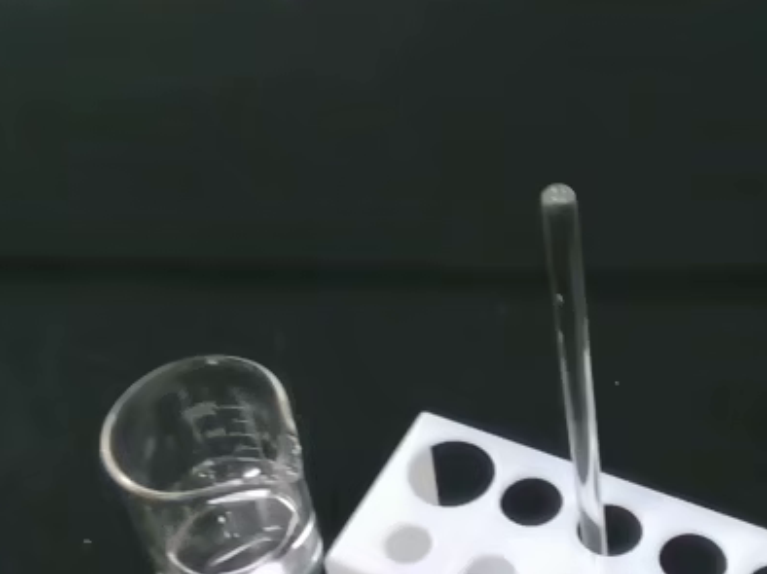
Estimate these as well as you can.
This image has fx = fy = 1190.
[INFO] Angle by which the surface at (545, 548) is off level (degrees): 5 degrees
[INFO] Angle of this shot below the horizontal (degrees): 43 degrees
